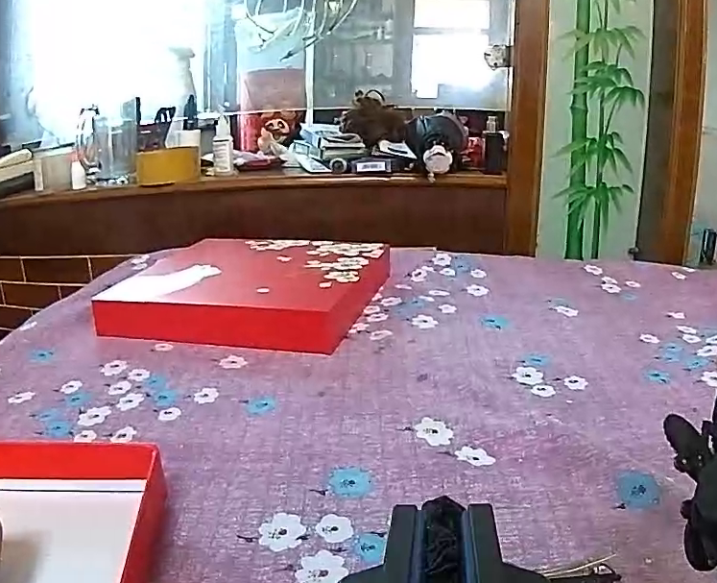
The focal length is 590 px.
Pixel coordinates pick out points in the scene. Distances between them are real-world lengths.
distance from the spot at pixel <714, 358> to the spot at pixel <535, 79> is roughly 54.6 cm
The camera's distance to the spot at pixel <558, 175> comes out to 99.1 cm.
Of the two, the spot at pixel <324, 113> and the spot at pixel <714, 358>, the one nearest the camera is the spot at pixel <714, 358>.
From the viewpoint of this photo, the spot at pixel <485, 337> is 49.6 cm away.
